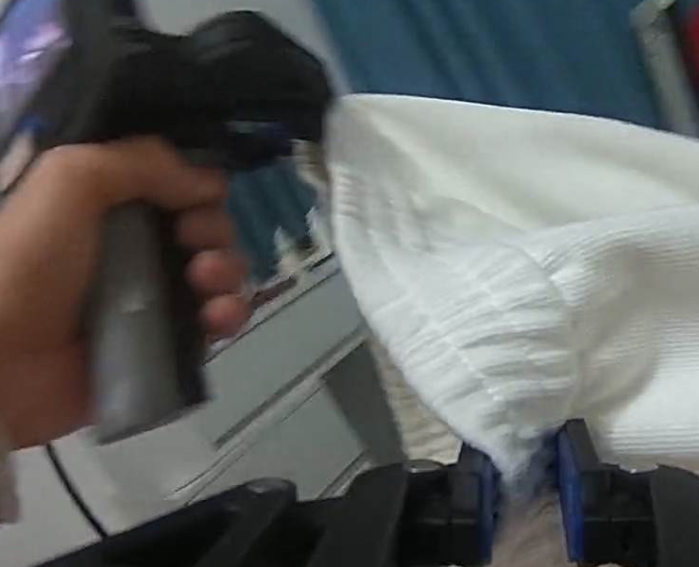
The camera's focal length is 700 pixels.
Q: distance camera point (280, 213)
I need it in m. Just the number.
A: 1.91
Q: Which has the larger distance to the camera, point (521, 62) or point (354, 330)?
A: point (521, 62)
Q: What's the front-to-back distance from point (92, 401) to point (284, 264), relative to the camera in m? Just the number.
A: 1.58
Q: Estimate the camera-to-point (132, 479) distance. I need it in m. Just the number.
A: 1.19
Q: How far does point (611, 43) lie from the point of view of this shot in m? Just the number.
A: 1.61
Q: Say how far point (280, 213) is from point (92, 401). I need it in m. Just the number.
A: 1.69
